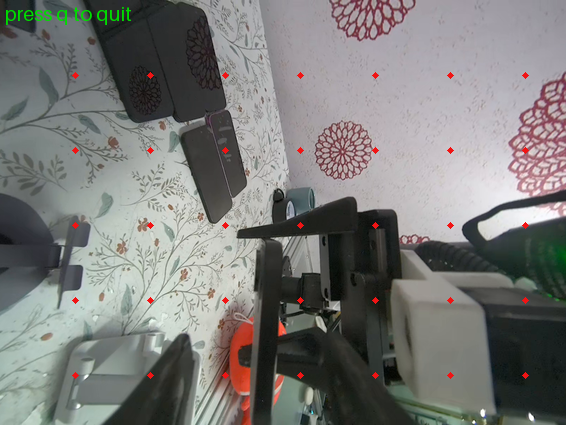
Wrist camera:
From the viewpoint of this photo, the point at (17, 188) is seventeen centimetres away.
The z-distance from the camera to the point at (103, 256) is twenty-three centimetres.
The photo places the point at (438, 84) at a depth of sixty-three centimetres.
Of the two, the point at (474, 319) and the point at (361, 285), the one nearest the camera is the point at (474, 319).
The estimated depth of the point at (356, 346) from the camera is sixteen centimetres.
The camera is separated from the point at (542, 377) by seven centimetres.
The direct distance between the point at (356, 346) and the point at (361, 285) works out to four centimetres.
